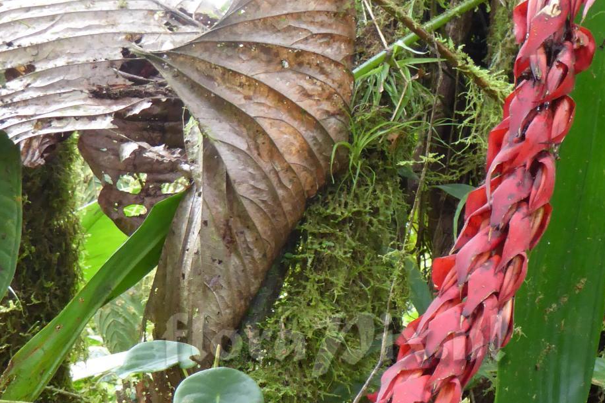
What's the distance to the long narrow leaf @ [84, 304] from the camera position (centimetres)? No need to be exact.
79 centimetres
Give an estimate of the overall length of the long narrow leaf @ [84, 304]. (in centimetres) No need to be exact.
18 centimetres
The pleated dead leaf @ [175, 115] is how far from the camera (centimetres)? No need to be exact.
88 centimetres
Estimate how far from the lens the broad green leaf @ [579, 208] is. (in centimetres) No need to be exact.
70 centimetres
